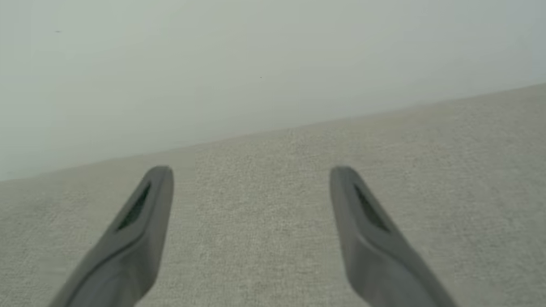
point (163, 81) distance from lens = 62 cm
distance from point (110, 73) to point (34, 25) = 13 cm
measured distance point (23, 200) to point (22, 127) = 28 cm
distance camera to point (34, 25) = 58 cm
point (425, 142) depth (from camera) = 37 cm
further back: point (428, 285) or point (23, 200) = point (23, 200)
